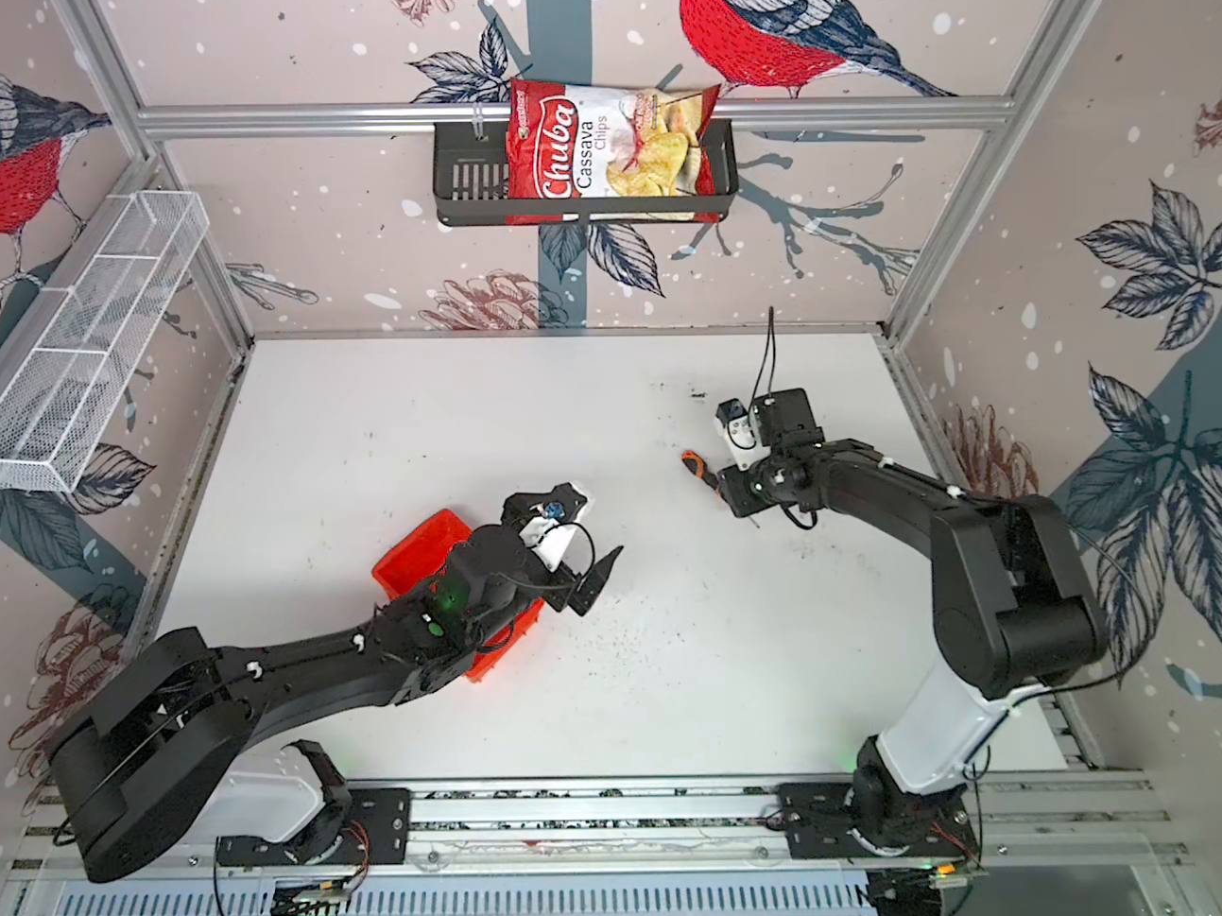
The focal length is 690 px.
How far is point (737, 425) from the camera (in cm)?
89.8
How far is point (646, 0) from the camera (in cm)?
87.2
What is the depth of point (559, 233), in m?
1.137
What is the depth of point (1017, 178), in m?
0.988
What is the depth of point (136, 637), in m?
0.938
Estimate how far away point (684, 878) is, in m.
0.720
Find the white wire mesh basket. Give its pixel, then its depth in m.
(38, 436), 0.707 m
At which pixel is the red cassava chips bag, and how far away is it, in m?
(567, 141), 0.892 m
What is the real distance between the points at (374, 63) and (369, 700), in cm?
78.3
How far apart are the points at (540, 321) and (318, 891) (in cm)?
88.5
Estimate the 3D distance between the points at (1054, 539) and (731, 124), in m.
0.634
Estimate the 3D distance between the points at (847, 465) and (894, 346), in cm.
71.7
